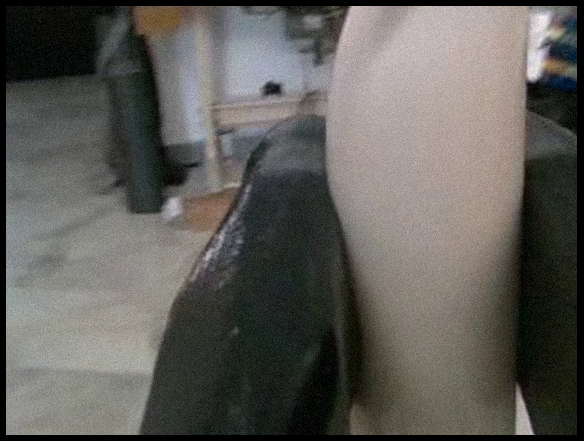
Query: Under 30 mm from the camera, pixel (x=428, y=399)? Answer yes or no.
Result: No.
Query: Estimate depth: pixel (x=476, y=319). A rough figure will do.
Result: 70 mm.
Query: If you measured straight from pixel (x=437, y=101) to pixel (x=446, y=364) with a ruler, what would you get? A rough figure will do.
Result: 29 mm.
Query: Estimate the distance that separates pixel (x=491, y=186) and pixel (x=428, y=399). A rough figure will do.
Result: 26 mm.
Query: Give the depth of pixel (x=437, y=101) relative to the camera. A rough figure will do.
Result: 61 mm.
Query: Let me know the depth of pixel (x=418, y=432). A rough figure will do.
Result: 79 mm.
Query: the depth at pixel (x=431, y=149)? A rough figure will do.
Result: 62 mm.
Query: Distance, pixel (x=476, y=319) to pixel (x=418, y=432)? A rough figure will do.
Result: 17 mm.
